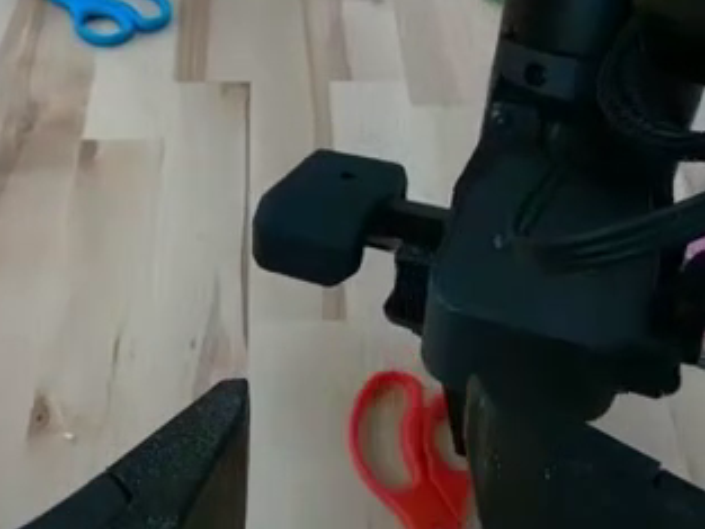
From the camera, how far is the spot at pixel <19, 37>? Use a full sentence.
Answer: Along the camera's viewing axis, the spot at pixel <19, 37> is 413 mm out.
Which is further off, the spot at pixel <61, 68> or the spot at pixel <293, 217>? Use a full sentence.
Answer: Depth comparison of the spot at pixel <61, 68> and the spot at pixel <293, 217>: the farther is the spot at pixel <61, 68>.
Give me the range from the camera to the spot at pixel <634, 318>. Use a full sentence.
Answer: In camera coordinates, the spot at pixel <634, 318> has a depth of 167 mm.
